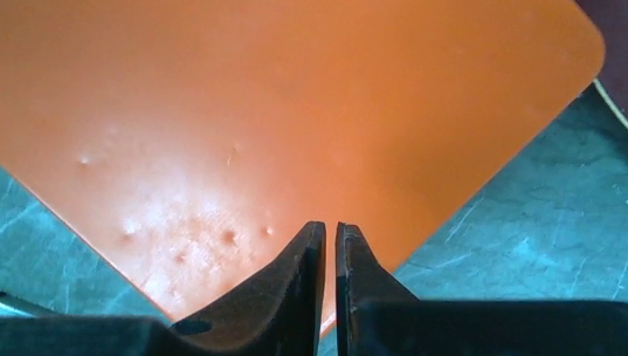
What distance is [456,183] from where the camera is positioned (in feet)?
0.628

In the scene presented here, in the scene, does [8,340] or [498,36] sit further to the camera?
[498,36]

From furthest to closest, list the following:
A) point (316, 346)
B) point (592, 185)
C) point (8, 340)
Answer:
point (592, 185)
point (316, 346)
point (8, 340)

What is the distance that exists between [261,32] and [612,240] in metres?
0.208

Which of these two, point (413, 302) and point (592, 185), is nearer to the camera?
point (413, 302)

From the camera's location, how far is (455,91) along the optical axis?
0.187 meters

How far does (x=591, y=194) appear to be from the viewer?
9.95 inches

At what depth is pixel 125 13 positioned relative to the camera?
193 millimetres

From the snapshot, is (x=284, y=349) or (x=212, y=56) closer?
(x=284, y=349)

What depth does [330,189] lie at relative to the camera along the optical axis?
197 millimetres

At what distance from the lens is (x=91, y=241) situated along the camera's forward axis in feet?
0.691

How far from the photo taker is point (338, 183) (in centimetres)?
19.6

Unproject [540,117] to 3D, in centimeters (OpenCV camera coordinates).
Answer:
(8.6, -2.3, 18.5)

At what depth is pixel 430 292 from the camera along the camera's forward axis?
270 mm

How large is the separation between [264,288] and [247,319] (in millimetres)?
16

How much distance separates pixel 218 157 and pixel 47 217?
14.0cm

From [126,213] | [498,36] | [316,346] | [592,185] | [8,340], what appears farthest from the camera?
[592,185]

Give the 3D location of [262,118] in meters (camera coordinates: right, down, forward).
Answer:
(-0.019, -0.023, 0.195)

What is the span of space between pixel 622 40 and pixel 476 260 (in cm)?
13.2

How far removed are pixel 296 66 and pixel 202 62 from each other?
3.5cm

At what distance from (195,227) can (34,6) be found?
0.336 feet

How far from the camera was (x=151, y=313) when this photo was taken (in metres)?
0.285

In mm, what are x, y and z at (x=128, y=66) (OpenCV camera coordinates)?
(-70, -42, 197)
